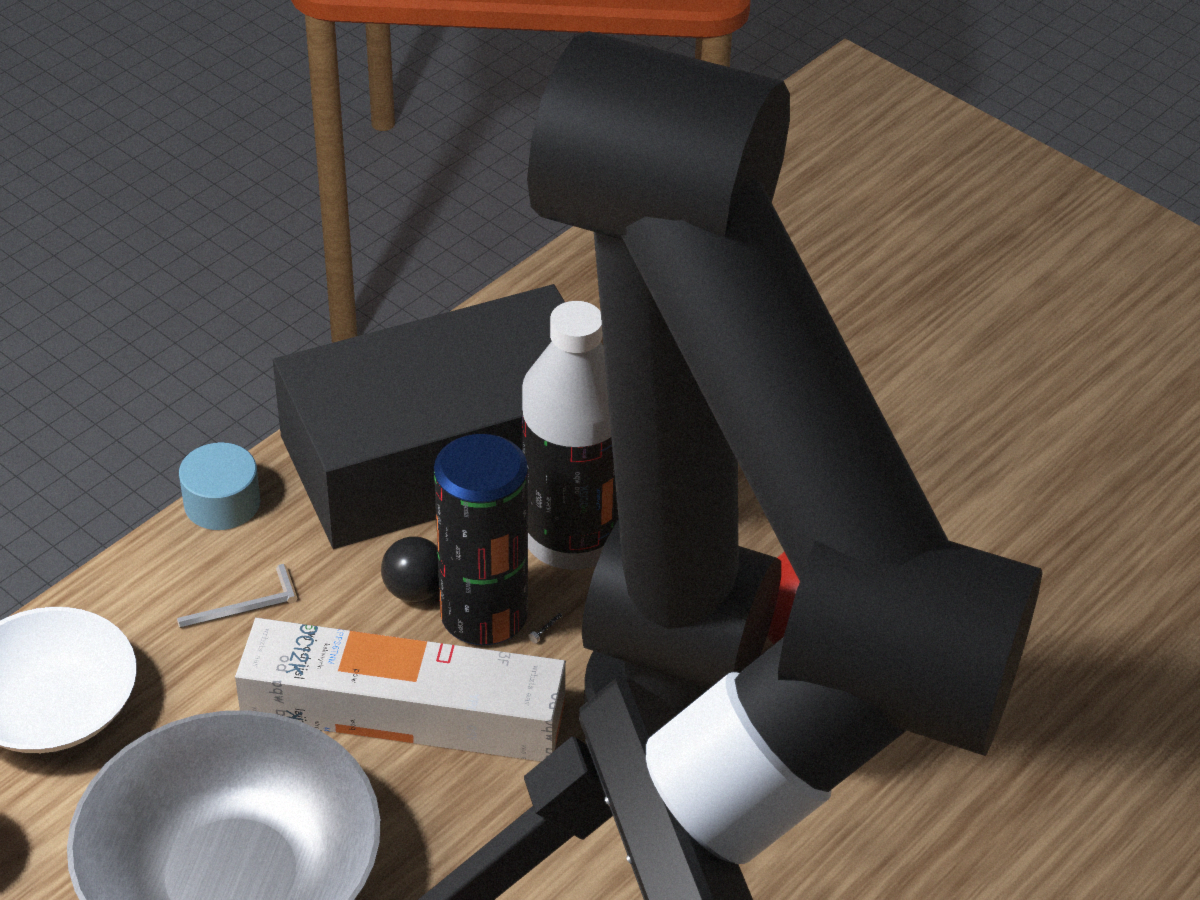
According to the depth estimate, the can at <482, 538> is 1.37 meters from the camera.
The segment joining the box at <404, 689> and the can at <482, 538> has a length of 0.10 meters.
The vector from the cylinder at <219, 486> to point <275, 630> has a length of 0.13 meters.
